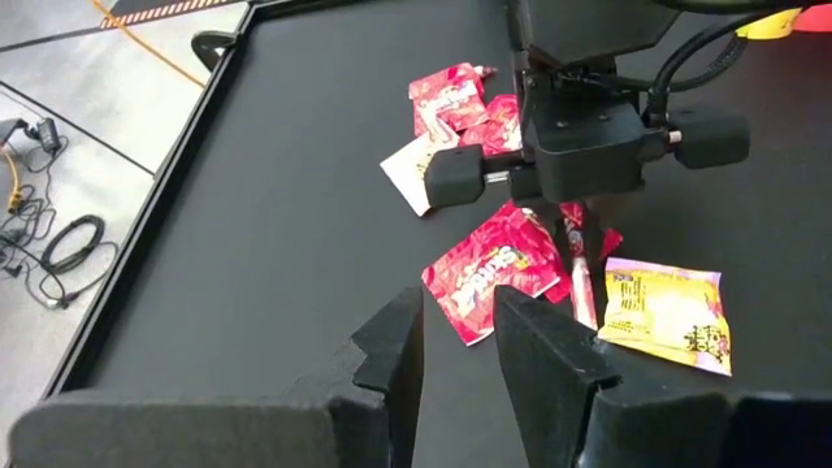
Euclidean distance to the yellow packet at 666,323 from fingertips: 21 cm.
